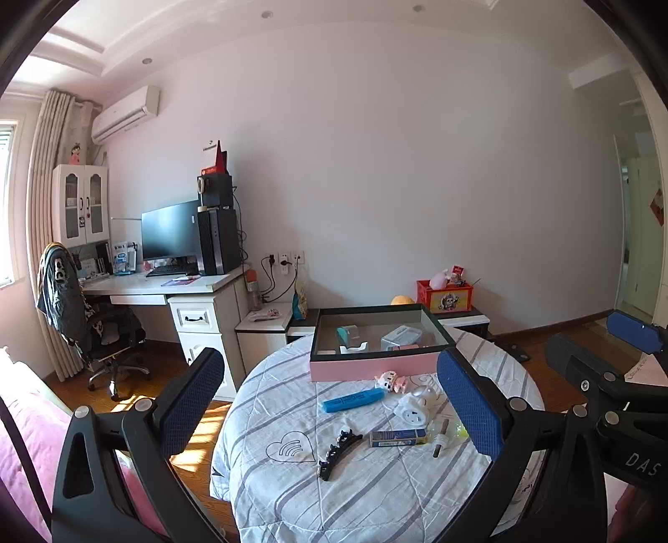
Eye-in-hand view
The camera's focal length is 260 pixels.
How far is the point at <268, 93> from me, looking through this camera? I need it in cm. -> Approximately 143 cm.
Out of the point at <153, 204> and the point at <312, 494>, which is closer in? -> Going with the point at <312, 494>.
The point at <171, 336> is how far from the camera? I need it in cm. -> That's 190 cm.
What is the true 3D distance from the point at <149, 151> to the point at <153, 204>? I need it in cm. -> Around 47 cm, point to point.
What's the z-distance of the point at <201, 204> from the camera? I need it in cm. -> The depth is 136 cm.
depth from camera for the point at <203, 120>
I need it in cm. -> It's roughly 149 cm from the lens.
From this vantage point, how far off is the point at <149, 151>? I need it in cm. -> The camera is 155 cm from the point at <149, 151>.
